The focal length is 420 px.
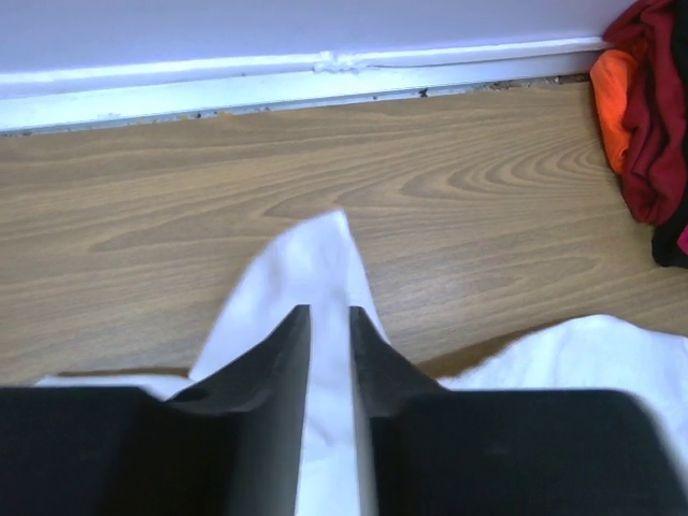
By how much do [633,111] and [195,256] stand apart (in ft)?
1.053

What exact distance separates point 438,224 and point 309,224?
8.7 centimetres

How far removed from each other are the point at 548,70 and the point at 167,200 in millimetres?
305

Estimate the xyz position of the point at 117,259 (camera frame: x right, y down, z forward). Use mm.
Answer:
(-130, -2, 238)

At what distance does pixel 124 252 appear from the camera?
23.9 cm

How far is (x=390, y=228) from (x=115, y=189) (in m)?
0.167

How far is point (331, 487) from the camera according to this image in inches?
9.41

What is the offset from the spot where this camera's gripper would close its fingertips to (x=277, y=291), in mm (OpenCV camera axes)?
(-34, -2, 99)

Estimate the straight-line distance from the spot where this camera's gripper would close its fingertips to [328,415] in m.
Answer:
0.102

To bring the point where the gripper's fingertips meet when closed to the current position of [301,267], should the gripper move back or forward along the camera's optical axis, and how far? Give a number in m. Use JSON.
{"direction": "forward", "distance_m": 0.105}

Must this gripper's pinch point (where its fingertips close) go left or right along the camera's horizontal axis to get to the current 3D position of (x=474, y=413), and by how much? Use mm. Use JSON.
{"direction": "right", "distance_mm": 16}

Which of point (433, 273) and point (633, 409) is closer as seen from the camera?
point (633, 409)

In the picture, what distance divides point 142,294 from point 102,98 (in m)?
0.124

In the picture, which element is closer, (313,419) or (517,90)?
(313,419)

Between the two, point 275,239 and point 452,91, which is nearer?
point 275,239

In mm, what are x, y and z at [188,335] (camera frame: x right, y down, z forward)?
(-91, 42, 241)

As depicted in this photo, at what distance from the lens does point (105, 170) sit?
9.53 inches

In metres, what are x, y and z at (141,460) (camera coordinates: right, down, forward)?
(-0.019, 0.018, 0.038)

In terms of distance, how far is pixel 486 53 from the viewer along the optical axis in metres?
0.314

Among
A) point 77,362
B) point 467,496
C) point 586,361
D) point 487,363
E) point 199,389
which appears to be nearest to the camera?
point 467,496

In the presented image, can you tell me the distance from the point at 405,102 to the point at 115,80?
0.185 meters

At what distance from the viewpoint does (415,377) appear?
8.5 centimetres

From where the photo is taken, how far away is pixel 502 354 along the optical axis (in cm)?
27.8

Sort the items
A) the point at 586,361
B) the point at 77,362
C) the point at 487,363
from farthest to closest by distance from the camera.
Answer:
1. the point at 586,361
2. the point at 487,363
3. the point at 77,362

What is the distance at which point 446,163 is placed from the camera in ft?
0.954

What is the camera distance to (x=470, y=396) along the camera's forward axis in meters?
0.034

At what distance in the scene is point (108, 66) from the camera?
0.251 m
